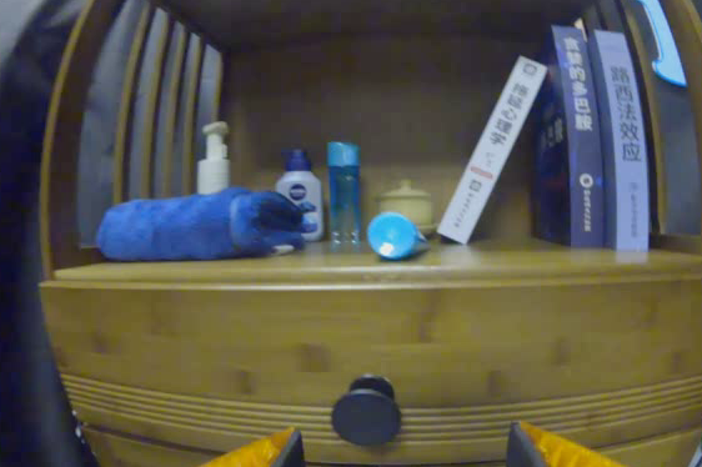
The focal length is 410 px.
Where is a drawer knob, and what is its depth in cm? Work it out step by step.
Pixel: (367, 412)
Edges: (331, 412), (400, 412)
Apparent span = 400 - 331 = 69 px
Physical span ~ 3.8 cm
Depth = focal length * physical span / apparent span = 410 * 3.8 / 69 = 22.6 cm
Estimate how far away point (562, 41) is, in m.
0.337
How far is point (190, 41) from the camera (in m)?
0.411
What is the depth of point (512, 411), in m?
0.241
